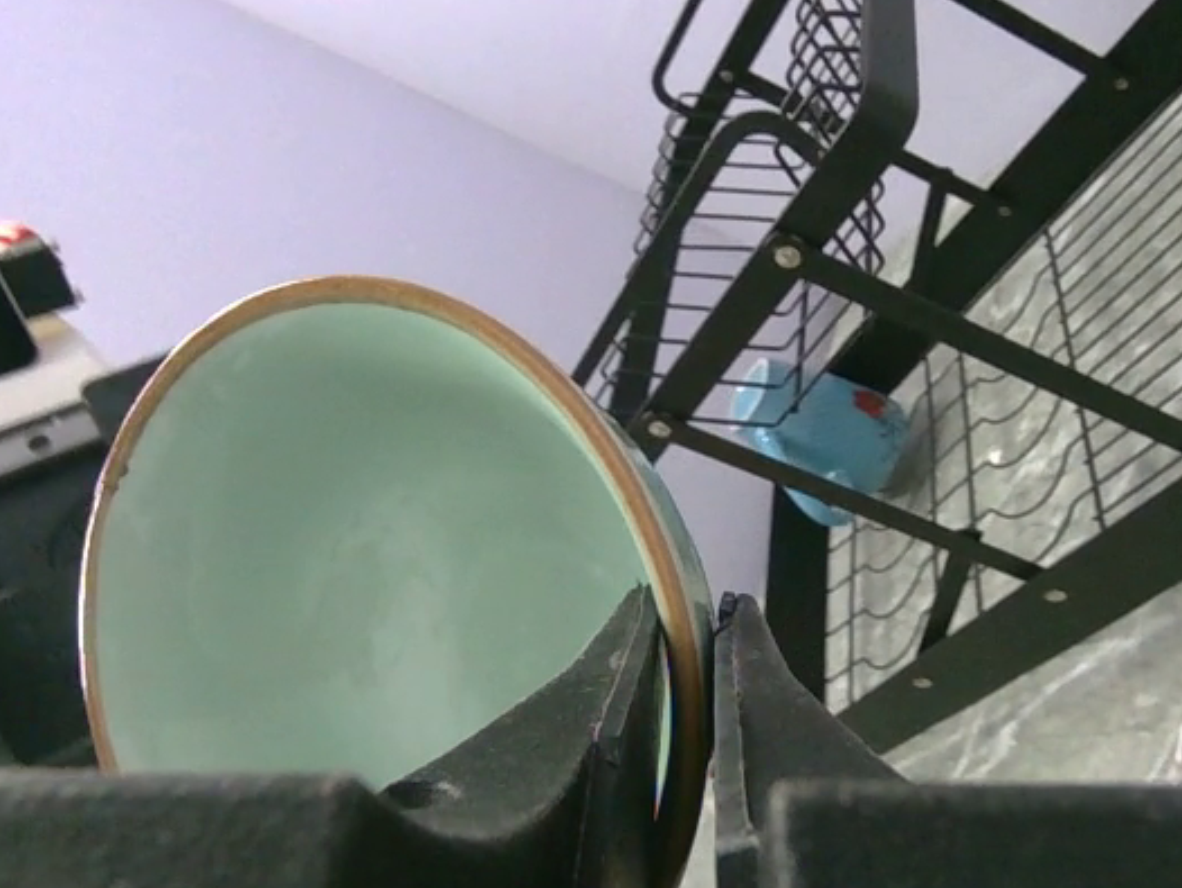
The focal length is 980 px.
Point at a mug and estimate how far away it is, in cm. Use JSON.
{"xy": [828, 432], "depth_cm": 65.6}
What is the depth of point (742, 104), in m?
0.57
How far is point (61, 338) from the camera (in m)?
0.32
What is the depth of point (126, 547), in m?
0.16
